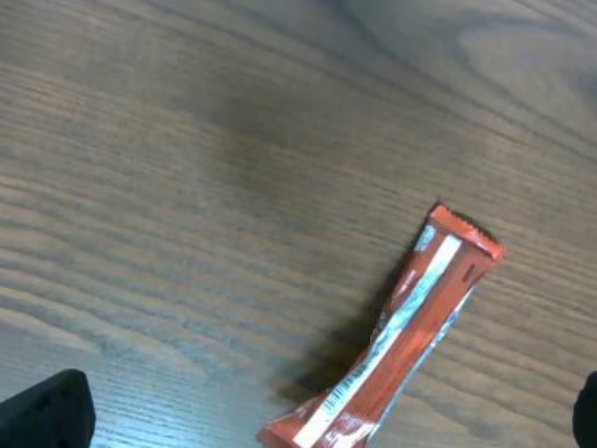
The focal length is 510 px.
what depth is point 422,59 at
Looks like 32.9 centimetres.
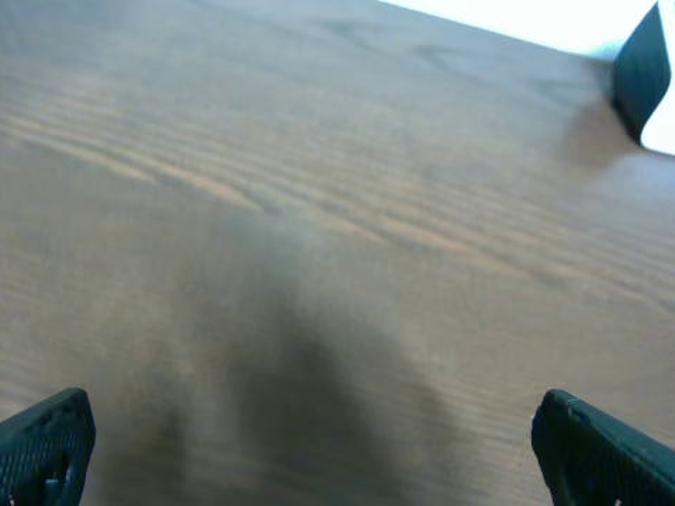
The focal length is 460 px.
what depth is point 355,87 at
Looks like 35.6 centimetres.
